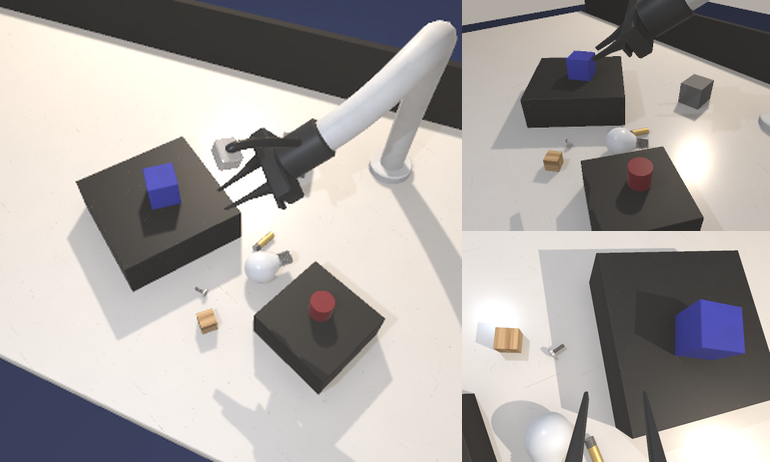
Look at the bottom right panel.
In this image, is the bulb at (548, 437) over 0.2 metres away from the camera?
yes

Tell me the distance from the viewpoint to the block at (709, 331). (Unit: m)
0.23 metres

closer to camera: the battery at (593, 449) or the spot at pixel (723, 319)?
the spot at pixel (723, 319)

Which has the larger depth value, the spot at pixel (470, 453) or the bolt at (555, 350)?
the bolt at (555, 350)

Can you tell how far the box at (647, 337) is from the camera? (Unit: m)
0.27 metres

The spot at pixel (651, 371) or the spot at pixel (533, 346): which one is nearer the camera?
the spot at pixel (651, 371)

what depth is the spot at pixel (736, 313) at
(Unit: m)
0.24 metres

Say whether the spot at pixel (570, 290) is located less than 0.19 metres from the camera that shot this.
no

